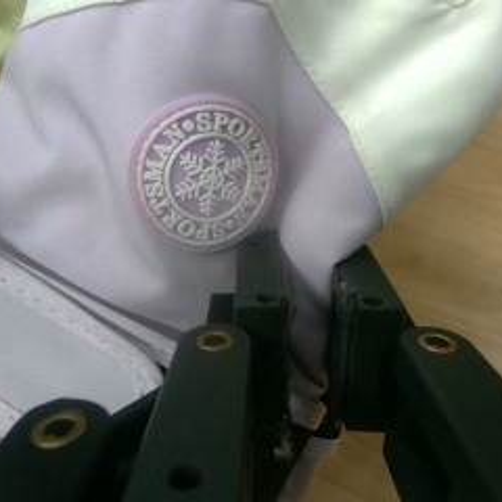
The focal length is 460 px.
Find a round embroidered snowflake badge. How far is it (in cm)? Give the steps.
Pixel: (203, 155)
Endpoints: (154, 121), (256, 223)
Apparent size = √((256 - 154)² + (223 - 121)²) = 144 px
Physical size ≈ 2.9 cm
Depth = focal length × physical size / apparent size = 460 × 2.9 / 144 = 9.3 cm
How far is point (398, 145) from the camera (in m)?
0.088
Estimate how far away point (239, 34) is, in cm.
8.4
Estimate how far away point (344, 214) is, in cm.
9.3
